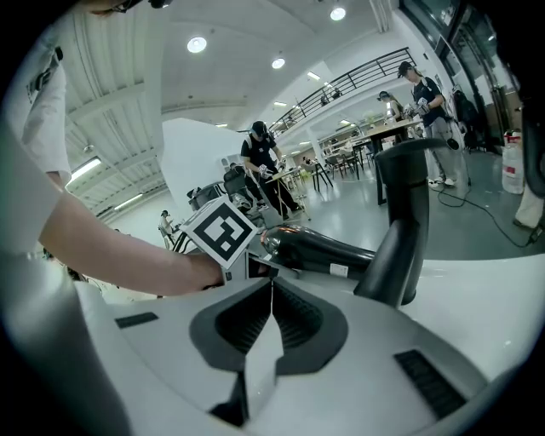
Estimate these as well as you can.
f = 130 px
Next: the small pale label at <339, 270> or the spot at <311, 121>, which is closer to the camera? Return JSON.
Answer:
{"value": "small pale label at <339, 270>"}
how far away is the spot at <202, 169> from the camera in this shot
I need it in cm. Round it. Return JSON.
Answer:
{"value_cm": 306}
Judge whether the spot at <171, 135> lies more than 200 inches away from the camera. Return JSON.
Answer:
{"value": false}
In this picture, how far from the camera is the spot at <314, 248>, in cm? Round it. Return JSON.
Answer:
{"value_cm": 20}
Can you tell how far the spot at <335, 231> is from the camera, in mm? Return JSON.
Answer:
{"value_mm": 1185}
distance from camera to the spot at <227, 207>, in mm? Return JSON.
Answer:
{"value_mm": 151}
